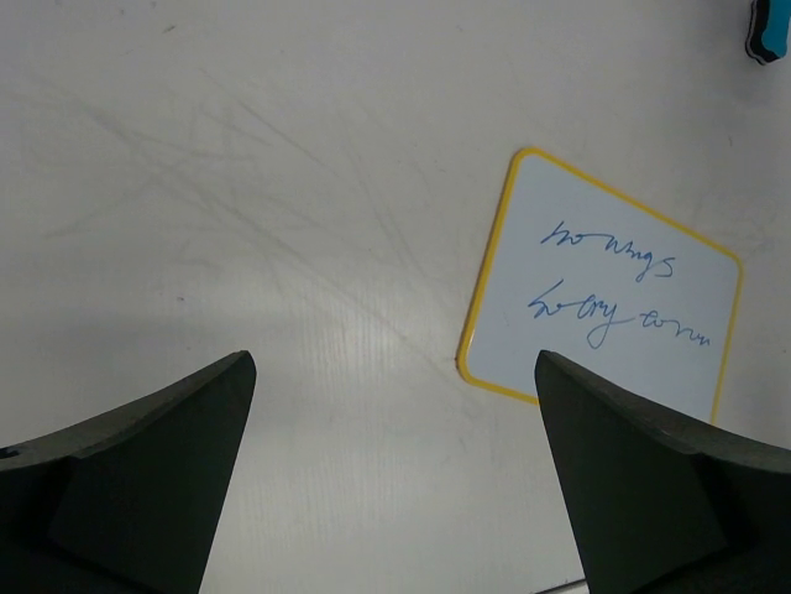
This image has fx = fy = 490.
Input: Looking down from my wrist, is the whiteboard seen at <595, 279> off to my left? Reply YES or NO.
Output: NO.
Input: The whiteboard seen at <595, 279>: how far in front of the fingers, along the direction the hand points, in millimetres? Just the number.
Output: 213
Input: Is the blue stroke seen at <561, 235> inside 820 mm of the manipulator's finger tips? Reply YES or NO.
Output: YES.
